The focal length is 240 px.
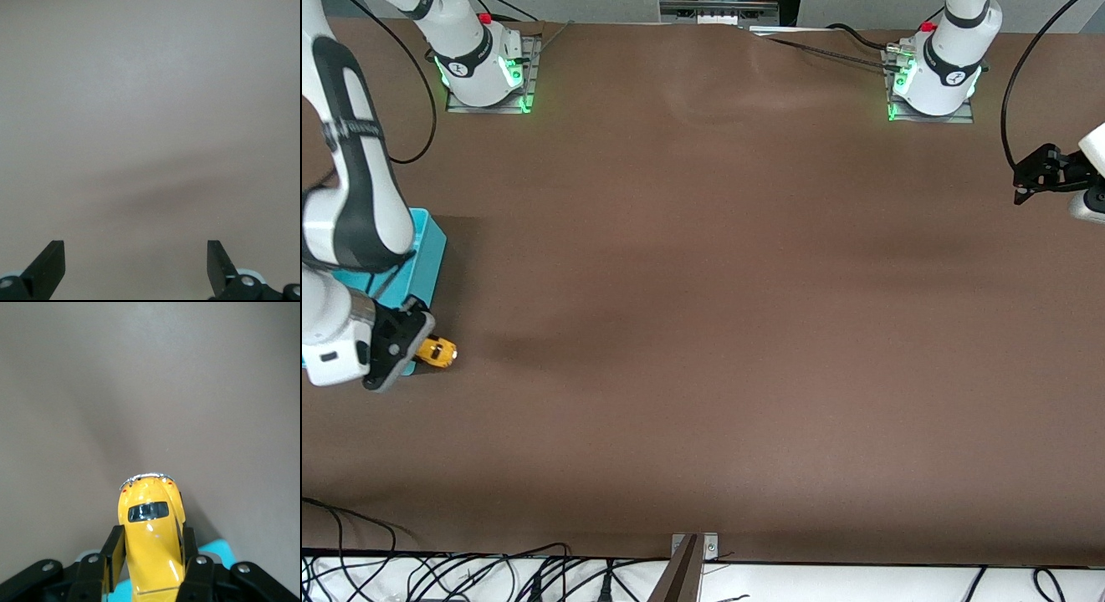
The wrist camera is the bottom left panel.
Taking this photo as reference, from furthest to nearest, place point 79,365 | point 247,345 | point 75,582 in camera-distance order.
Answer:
1. point 79,365
2. point 247,345
3. point 75,582

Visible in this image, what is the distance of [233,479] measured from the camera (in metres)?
0.32

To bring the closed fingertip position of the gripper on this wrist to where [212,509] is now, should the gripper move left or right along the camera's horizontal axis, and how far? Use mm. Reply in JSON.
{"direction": "right", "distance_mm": 83}

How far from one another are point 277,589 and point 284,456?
0.26 metres

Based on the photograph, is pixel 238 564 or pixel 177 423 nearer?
pixel 238 564

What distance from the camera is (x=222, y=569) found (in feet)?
0.38

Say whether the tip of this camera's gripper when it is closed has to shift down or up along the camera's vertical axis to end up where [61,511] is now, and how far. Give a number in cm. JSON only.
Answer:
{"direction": "down", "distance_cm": 2.4}

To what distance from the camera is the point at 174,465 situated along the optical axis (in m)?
0.33

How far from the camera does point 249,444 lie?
0.31 meters

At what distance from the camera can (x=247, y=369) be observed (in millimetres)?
306

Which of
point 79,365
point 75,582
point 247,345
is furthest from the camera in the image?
point 79,365

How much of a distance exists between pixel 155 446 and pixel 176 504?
174 mm

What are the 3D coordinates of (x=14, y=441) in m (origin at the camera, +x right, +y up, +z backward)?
(-0.191, 0.015, -0.357)

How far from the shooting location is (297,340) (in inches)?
11.58

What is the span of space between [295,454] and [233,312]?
0.20m

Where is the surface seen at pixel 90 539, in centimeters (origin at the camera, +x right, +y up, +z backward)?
(-8.4, -12.5, -35.2)

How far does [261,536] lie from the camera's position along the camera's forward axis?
318 millimetres

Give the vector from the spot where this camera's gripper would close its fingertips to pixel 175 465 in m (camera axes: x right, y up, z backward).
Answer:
(0.032, 0.042, -0.164)

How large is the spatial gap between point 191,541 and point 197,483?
0.20m

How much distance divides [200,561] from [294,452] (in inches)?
10.25

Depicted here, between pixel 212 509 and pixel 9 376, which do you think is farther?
pixel 9 376

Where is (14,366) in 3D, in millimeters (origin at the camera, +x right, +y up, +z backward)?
(-186, 118, -349)

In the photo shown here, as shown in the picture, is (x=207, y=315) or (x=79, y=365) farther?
(x=79, y=365)

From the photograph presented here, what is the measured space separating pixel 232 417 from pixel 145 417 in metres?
0.12

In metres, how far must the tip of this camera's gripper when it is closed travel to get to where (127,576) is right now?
0.19

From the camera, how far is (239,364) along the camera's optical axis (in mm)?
307

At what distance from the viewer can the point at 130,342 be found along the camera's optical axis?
1.064 ft
